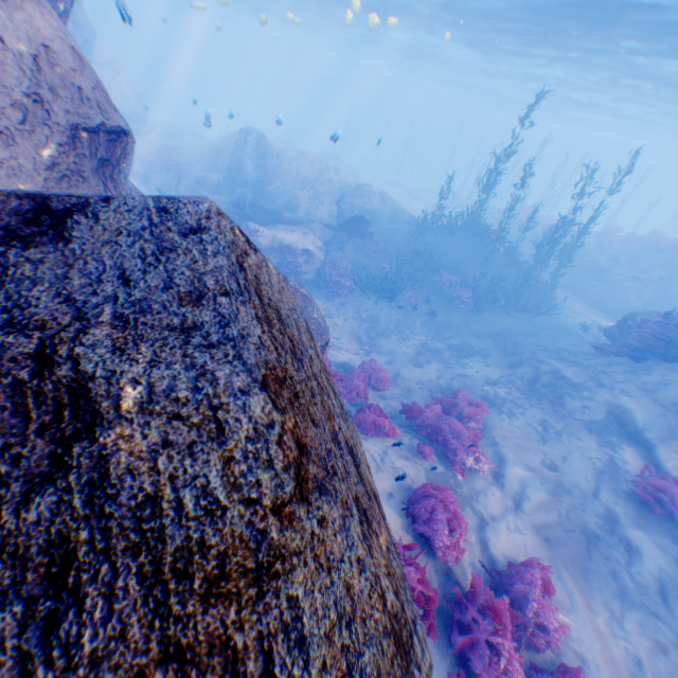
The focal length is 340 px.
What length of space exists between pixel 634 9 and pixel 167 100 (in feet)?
168

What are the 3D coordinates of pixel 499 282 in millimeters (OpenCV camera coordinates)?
(7937, -2803, 16766)

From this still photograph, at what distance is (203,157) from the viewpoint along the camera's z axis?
2348cm

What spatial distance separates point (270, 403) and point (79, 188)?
18.8 ft

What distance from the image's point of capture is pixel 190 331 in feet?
4.77

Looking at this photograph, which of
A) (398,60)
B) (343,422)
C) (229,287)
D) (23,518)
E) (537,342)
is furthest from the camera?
(398,60)

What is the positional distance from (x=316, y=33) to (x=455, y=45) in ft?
64.2

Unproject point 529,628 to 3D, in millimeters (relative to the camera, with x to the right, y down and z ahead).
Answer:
(2965, 4517, 5285)

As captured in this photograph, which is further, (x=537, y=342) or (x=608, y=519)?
(x=537, y=342)

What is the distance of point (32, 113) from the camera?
4465 mm

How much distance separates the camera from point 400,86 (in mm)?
65125

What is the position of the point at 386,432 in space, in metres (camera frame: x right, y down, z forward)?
(1.12, 2.23, 8.05)

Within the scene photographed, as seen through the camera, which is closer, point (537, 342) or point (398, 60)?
point (537, 342)

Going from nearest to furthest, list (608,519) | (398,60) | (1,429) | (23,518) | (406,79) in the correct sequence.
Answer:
(23,518), (1,429), (608,519), (398,60), (406,79)

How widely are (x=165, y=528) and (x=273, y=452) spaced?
0.43m

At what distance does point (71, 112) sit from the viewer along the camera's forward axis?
481 cm

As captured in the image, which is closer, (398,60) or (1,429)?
(1,429)

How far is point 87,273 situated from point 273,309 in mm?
901

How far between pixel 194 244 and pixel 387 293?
1489 centimetres

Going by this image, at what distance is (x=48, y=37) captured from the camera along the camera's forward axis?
4684 millimetres

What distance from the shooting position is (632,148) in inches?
2378

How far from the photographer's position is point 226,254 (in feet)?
5.81

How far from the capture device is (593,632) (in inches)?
232
